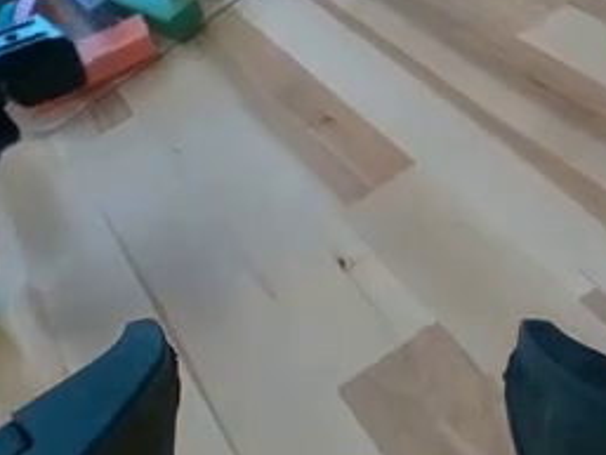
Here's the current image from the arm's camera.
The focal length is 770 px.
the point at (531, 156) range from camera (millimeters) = 330
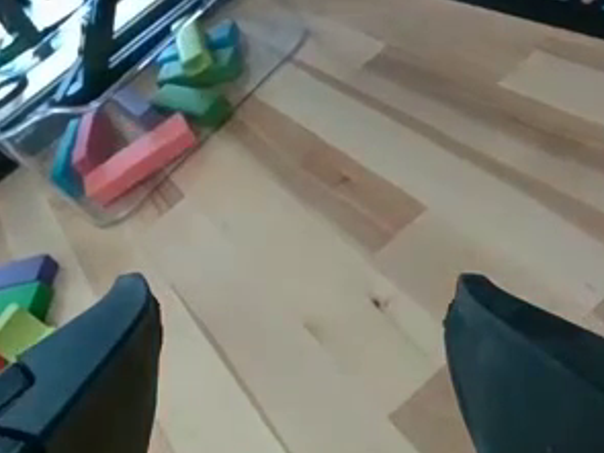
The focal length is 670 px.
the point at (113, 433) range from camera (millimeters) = 77
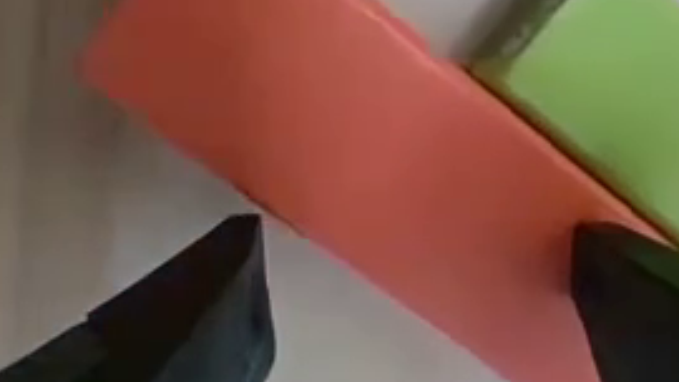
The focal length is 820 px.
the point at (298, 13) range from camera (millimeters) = 90
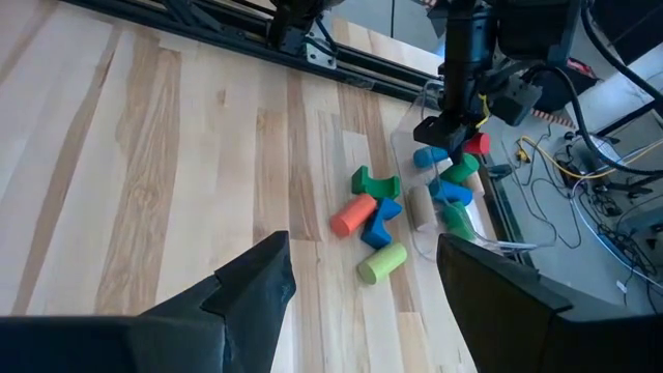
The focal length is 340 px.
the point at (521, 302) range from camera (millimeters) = 65
